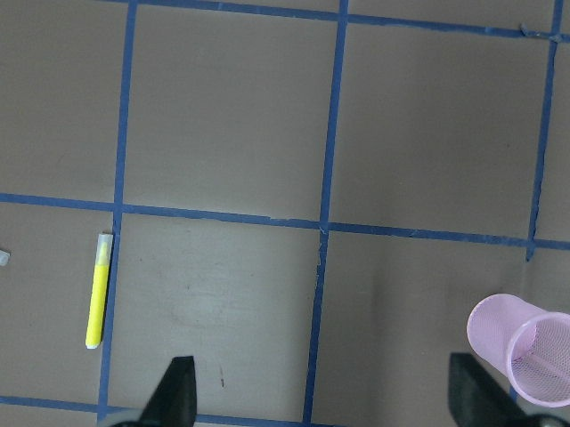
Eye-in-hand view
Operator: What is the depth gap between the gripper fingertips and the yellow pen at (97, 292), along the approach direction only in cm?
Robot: 30.5
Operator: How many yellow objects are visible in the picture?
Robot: There is one yellow object.
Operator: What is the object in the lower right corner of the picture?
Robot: It is a pink mug lying on its side.
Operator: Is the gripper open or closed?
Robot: The gripper is open.
